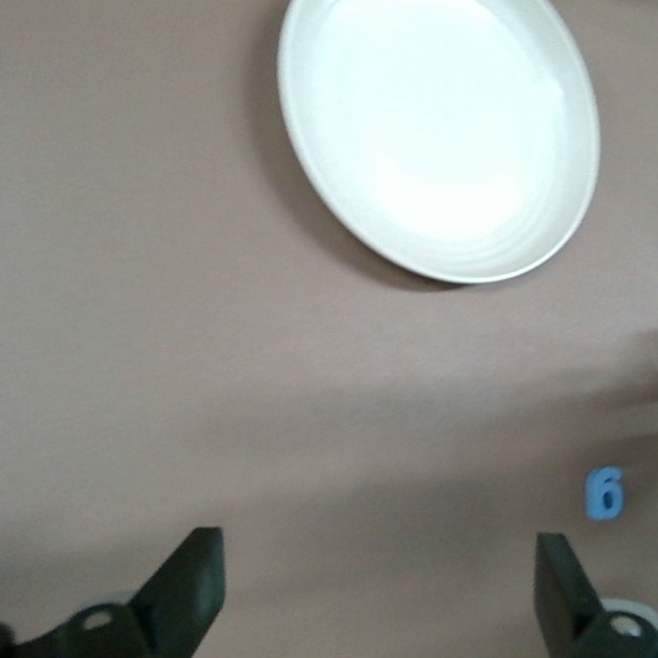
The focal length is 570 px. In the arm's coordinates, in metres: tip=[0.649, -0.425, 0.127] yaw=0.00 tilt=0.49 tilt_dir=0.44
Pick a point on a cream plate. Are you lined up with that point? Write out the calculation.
Cream plate: pixel (438, 106)
Going straight down, the gripper lands at: (279, 502)
Error right in the picture ≈ 0.088 m
Error up in the picture ≈ 0.222 m
Picture right, in the arm's axes = (cos(yaw), sin(yaw)) = (cos(0.00), sin(0.00)) = (1.000, 0.000)
Picture up, in the arm's axes = (-sin(yaw), cos(yaw)) = (0.000, 1.000)
Move = error right × picture right + error up × picture up = 0.088 × (1.000, 0.000) + 0.222 × (0.000, 1.000) = (0.088, 0.222) m
Target = tip + move = (0.649, -0.425) + (0.088, 0.222) = (0.737, -0.203) m
Distance to move = √(0.088² + 0.222²) = 0.239 m
Lined up (within 0.02 m)? 0.239 ≥ 0.02, so no
